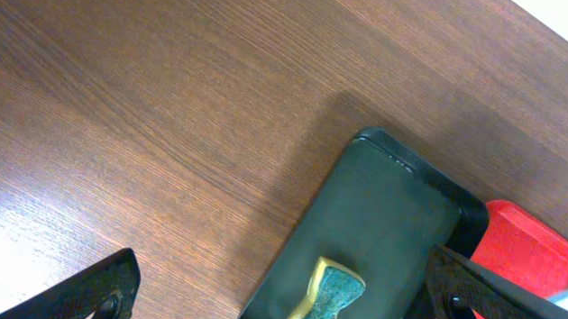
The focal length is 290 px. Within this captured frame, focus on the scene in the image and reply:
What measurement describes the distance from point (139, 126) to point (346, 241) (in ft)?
0.889

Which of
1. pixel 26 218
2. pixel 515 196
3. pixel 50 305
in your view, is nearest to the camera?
pixel 50 305

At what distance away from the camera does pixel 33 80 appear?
312 mm

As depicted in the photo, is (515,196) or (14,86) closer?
(14,86)

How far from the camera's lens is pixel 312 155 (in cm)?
34.8

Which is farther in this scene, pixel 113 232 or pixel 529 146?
pixel 529 146

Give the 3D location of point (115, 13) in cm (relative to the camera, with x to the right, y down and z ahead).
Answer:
(-18.9, -16.5, 32.6)

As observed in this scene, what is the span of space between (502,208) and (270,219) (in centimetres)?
29.4

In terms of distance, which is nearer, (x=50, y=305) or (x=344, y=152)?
(x=50, y=305)

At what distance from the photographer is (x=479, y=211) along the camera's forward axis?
0.337 meters

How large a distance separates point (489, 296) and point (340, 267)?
27.8 cm

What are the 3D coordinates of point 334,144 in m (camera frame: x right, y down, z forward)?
(0.061, -0.018, 0.352)

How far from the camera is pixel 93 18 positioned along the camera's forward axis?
323mm

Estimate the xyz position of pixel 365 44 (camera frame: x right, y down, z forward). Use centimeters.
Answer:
(10.2, -14.4, 36.4)

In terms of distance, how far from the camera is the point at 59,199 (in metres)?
0.309

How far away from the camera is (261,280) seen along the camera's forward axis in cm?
33.4

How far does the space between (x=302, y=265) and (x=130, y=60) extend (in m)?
0.303

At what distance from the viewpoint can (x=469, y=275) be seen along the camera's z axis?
7.4 centimetres

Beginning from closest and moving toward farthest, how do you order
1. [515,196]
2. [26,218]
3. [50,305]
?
[50,305] → [26,218] → [515,196]

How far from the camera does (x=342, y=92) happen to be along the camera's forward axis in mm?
357

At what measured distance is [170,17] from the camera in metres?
0.334

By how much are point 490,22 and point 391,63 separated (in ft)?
0.514

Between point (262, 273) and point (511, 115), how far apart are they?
1.256 feet
